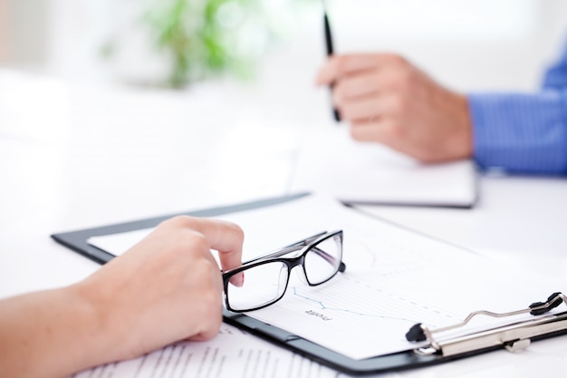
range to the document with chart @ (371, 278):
888 mm
